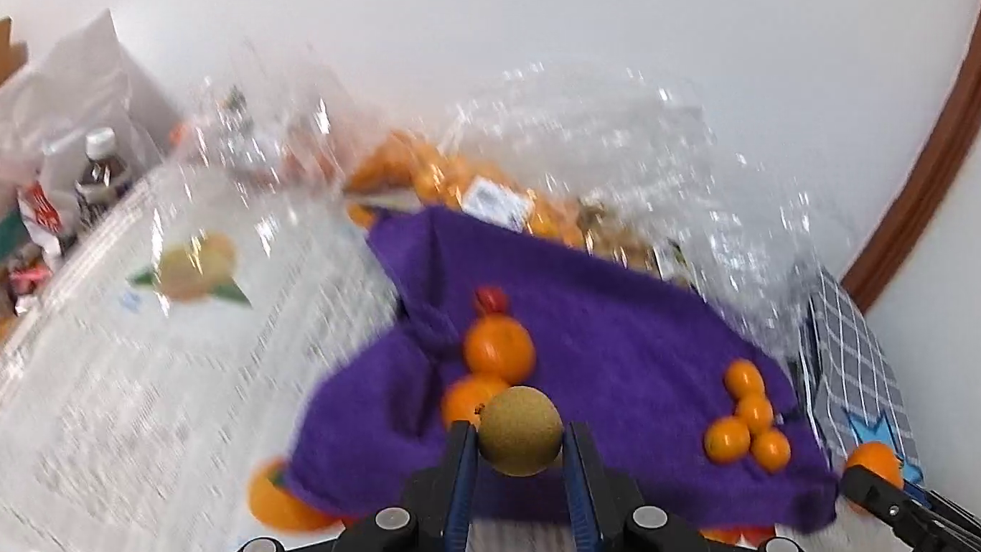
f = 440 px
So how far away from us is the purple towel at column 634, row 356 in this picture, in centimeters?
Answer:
About 33.6cm.
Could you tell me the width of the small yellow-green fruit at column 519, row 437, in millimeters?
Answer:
About 23mm.
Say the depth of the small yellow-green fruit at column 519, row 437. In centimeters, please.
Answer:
About 11.5cm.
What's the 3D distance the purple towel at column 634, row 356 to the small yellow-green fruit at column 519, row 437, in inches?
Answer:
About 9.4in.
